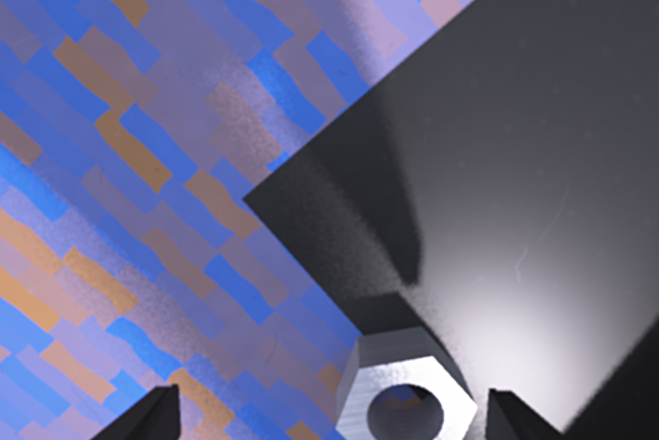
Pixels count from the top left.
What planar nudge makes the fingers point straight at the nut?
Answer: 2.6 cm to the right, then 2.7 cm down
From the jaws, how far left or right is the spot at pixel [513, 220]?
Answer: 5.8 cm to the right
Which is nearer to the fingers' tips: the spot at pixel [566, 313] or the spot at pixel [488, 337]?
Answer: The spot at pixel [488, 337]
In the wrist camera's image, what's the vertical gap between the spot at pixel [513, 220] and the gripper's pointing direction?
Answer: 4.3 cm up
